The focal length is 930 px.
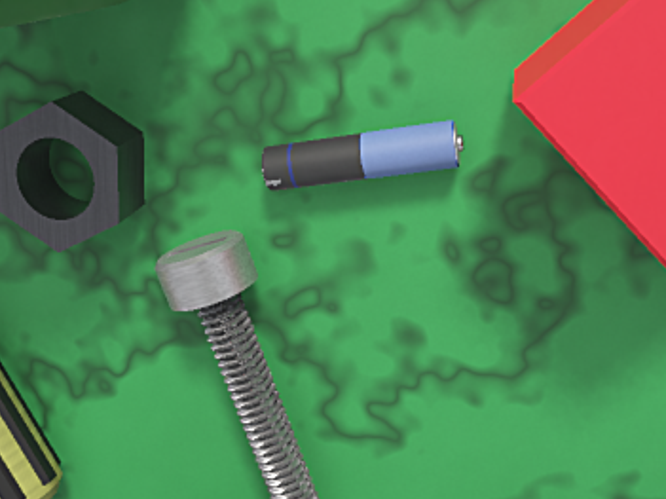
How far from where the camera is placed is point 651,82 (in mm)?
163

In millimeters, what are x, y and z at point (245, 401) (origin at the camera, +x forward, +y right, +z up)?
(228, -22, -37)

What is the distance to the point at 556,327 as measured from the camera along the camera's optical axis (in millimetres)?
224

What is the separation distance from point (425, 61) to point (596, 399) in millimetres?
90

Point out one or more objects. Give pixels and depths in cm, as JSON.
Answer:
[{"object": "bolt", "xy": [213, 291], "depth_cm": 21.3}, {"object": "nut", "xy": [38, 186], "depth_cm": 22.8}, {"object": "battery", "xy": [363, 156], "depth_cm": 20.9}]

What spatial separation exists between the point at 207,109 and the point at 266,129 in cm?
1.5

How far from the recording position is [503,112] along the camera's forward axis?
211 millimetres

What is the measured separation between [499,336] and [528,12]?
2.97 inches

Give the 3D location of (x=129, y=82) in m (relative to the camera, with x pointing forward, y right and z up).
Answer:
(0.224, -0.049, 0.041)

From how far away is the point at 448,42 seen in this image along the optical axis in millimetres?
208

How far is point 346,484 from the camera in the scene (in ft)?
0.82

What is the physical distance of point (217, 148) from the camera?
0.23m

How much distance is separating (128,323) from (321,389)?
0.179 ft

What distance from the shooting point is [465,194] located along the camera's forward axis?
21.8cm

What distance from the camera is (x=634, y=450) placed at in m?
0.23
